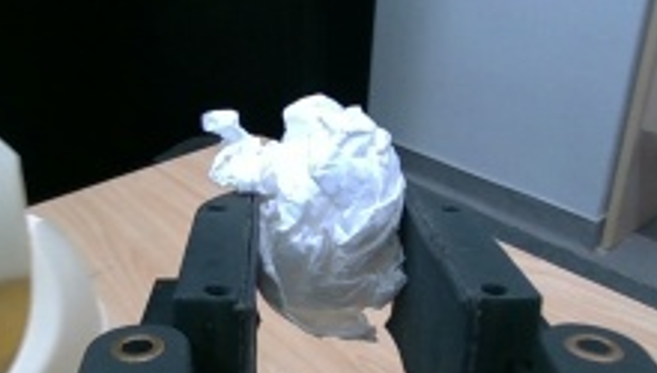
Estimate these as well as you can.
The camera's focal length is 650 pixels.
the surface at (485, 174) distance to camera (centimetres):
175
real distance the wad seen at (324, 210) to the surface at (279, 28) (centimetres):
145
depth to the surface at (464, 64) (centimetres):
168
